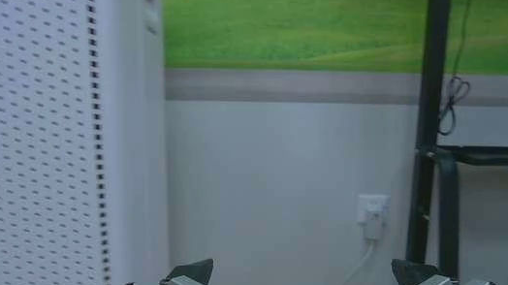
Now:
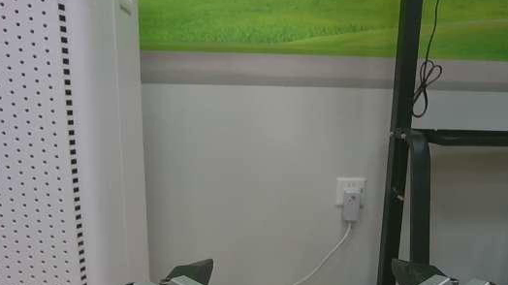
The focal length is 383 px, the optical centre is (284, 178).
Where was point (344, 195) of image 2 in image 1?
[366, 213]
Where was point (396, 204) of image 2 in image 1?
[422, 223]
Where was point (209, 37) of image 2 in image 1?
[231, 53]
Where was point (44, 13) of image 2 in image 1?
[74, 37]
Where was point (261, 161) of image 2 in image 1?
[282, 178]
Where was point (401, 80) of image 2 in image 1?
[427, 96]
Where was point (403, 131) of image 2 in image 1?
[429, 149]
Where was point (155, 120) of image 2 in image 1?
[176, 137]
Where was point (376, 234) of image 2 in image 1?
[399, 252]
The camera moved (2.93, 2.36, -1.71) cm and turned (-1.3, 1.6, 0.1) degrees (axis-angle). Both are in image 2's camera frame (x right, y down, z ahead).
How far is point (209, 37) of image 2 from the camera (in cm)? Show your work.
In image 1: (231, 53)
Lens distortion: small
Corrected for the turn = (231, 53) rotated by (1.3, -1.6, -0.1) degrees = (219, 43)
Shift in x = 219 - 209 = 10 px
Pixels from centre = 219 - 284 = -65 px
Depth = (focal length * move right - pixels from centre * move ahead) / shift = (383 * 2.93 - (-65) * (-1.71)) / 10 = (1122.19 - 111.15) / 10 = 1011.04 / 10 = 101.1 cm
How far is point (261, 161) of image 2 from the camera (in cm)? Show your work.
In image 1: (282, 178)
Lens distortion: small
Corrected for the turn = (282, 178) rotated by (1.3, -1.6, -0.1) degrees = (271, 169)
Shift in x = 271 - 261 = 10 px
Pixels from centre = 271 - 284 = -13 px
Depth = (focal length * move right - pixels from centre * move ahead) / shift = (383 * 2.93 - (-13) * (-1.71)) / 10 = (1122.19 - 22.23) / 10 = 1099.96 / 10 = 110.0 cm
